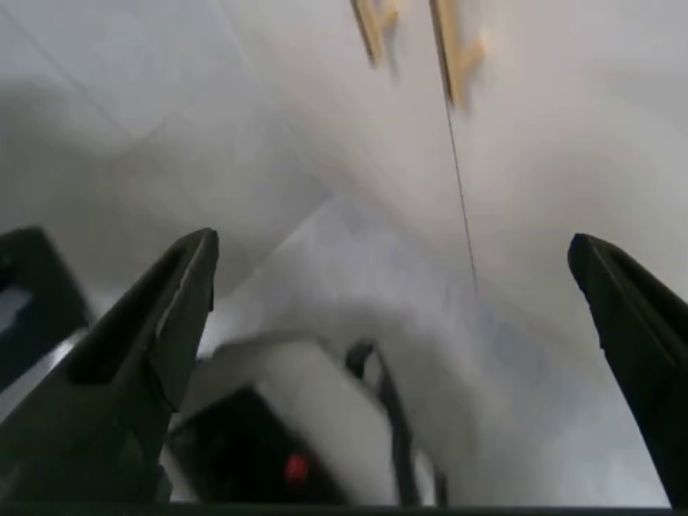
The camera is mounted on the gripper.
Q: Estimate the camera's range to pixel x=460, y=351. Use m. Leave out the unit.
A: 0.790
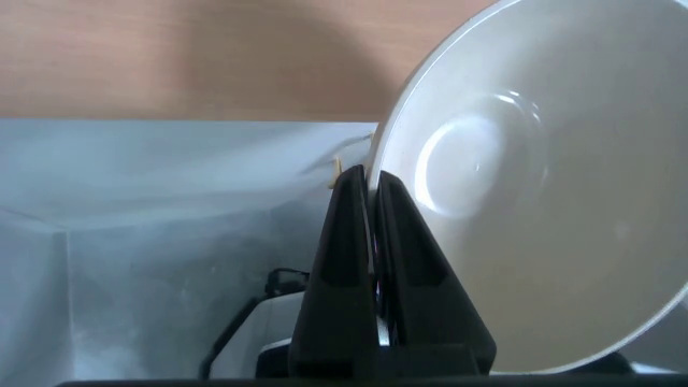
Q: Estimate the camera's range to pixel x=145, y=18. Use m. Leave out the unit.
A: 0.152
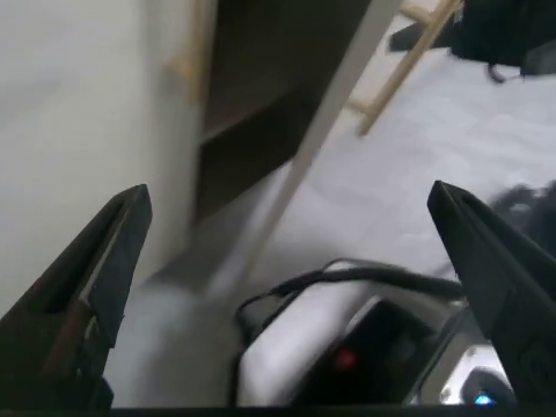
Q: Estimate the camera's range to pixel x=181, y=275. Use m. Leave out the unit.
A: 0.802
